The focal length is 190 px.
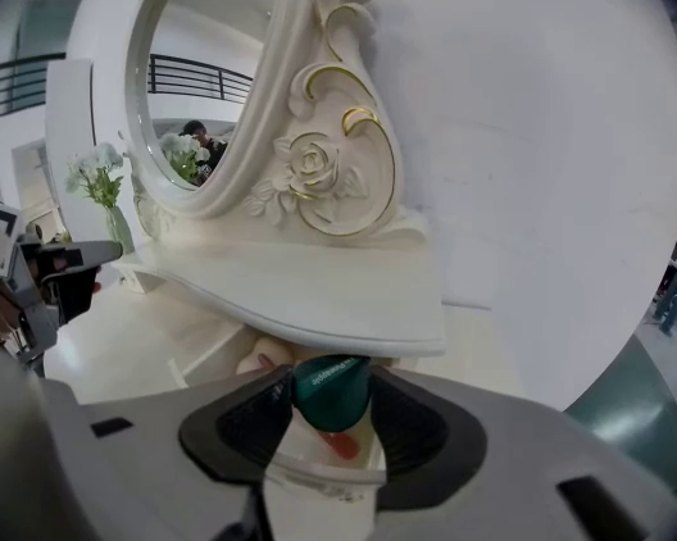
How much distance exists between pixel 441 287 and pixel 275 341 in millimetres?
229

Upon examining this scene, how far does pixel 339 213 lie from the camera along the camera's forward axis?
0.205m

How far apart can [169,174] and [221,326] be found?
14.07 inches

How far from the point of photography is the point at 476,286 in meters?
0.237

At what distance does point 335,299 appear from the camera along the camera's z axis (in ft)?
0.484

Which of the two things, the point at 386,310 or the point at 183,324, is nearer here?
the point at 386,310

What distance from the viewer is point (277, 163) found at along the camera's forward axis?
20.7 cm

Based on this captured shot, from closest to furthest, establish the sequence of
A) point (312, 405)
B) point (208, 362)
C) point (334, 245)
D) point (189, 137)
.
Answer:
1. point (312, 405)
2. point (208, 362)
3. point (334, 245)
4. point (189, 137)

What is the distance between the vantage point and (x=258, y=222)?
10.11 inches

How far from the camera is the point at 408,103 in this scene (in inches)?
6.63

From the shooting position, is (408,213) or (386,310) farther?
(408,213)

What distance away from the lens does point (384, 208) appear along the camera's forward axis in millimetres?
185

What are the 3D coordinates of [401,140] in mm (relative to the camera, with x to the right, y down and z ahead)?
(73, -148, 191)

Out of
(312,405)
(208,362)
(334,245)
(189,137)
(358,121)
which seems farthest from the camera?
(189,137)

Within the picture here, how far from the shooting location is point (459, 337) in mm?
221

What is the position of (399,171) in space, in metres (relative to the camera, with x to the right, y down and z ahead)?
(0.056, -0.091, 0.163)

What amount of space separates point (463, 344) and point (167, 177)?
609 millimetres

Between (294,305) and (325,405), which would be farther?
(294,305)

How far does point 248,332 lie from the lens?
16.4 cm

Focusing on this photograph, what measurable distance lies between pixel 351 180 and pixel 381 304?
0.125 meters

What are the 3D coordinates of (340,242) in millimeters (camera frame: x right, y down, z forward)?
(2, -32, 221)

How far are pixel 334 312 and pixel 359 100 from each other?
189 millimetres

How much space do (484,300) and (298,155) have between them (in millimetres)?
303
